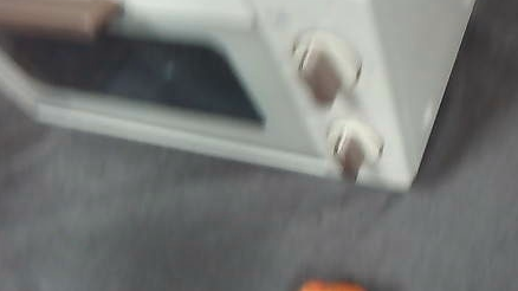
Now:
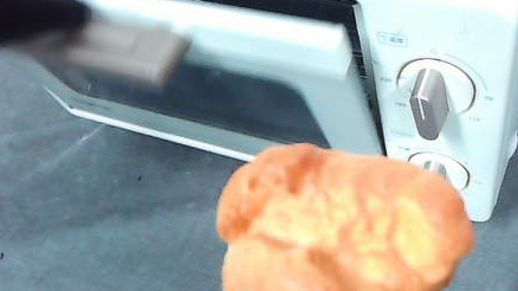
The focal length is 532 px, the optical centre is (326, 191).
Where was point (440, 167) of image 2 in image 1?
[355, 132]
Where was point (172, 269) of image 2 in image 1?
[136, 253]
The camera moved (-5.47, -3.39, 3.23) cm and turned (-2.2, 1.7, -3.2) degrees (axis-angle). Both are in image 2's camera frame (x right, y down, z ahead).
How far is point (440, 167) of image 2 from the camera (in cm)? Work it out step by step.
Same point in image 1: (355, 132)
Lens distortion: small
Without the rotation = (355, 132) rotated by (2.2, -1.7, 3.2) degrees = (343, 113)
Parallax in x = 343 - 440 = -97 px
Pixels from centre = 343 - 326 = 17 px
Depth = (focal length * move right - pixels from centre * move ahead) / parallax = (532 * (-5.47) - 17 * 3.23) / (-97) = (-2910.04 - 54.91) / (-97) = -2964.95 / (-97) = 30.6 cm
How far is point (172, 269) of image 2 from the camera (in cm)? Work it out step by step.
Same point in image 1: (136, 253)
Lens distortion: small
Without the rotation = (136, 253) rotated by (2.2, -1.7, 3.2) degrees = (116, 222)
Parallax in x = 116 - 172 = -56 px
Pixels from centre = 116 - 326 = -210 px
Depth = (focal length * move right - pixels from centre * move ahead) / parallax = (532 * (-5.47) - (-210) * 3.23) / (-56) = (-2910.04 - (-678.3)) / (-56) = -2231.74 / (-56) = 39.9 cm
